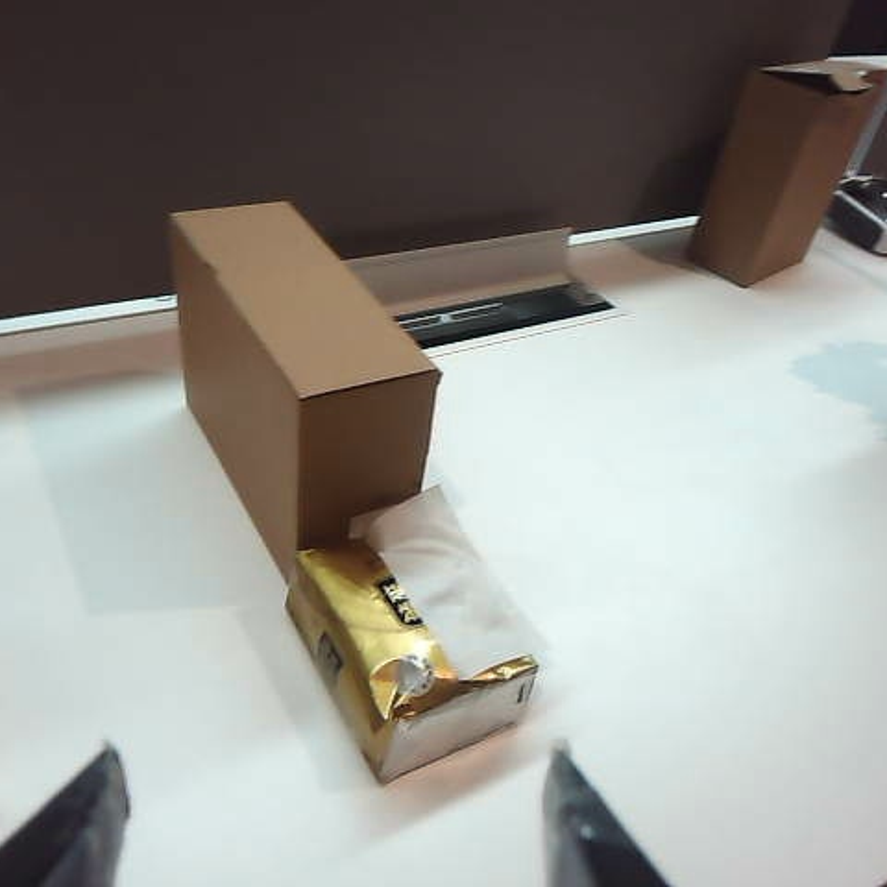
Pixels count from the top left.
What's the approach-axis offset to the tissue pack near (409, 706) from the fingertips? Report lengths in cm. ~26.1 centimetres
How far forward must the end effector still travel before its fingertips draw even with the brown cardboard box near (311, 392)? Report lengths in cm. ~35.0 centimetres
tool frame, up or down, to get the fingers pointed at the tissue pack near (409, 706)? down
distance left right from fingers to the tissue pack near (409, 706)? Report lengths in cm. right by 0.4 centimetres
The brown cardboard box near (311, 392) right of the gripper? no
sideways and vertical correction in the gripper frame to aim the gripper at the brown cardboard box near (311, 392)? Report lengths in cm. left by 5.1 centimetres, down by 11.7 centimetres
